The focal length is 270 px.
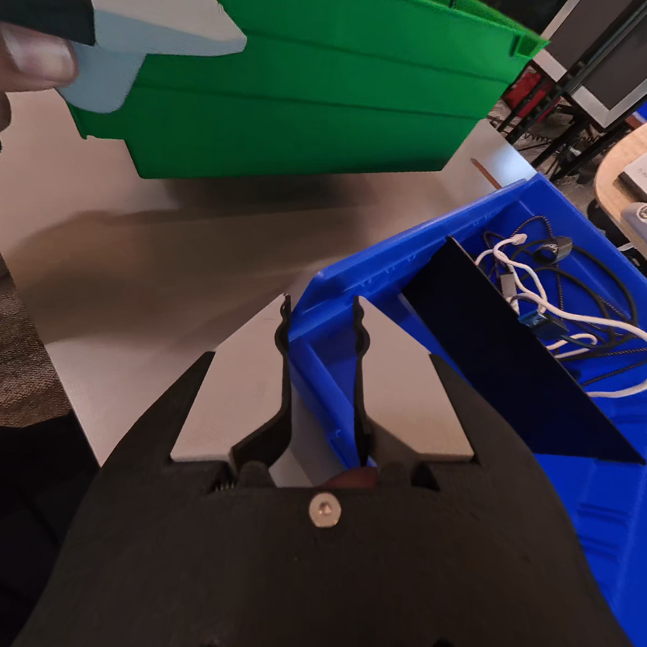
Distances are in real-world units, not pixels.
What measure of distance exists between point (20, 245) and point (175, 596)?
9.69 inches

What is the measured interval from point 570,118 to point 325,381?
515.0 cm

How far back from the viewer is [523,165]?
52.2cm

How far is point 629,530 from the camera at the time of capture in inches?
5.99

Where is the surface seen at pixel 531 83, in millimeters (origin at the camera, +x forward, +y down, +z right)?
(2866, -2535, 2193)

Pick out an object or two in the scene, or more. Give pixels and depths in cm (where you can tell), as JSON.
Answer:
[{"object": "blue-tipped USB plug", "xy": [532, 320], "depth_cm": 18.4}, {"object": "grey connector", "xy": [505, 285]}]

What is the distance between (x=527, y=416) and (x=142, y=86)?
32.4 centimetres

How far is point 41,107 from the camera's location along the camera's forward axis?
0.229 meters

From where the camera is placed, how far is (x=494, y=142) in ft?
1.712

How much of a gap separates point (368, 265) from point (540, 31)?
2049mm

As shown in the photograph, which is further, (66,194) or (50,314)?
(66,194)

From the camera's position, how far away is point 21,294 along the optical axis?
17.0 centimetres

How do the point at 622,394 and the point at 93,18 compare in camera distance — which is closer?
the point at 93,18

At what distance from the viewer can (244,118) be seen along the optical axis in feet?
0.502

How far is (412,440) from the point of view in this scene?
0.066m

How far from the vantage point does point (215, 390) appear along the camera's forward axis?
7.9 centimetres

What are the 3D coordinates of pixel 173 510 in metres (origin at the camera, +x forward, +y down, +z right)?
(0.053, 0.036, -0.029)
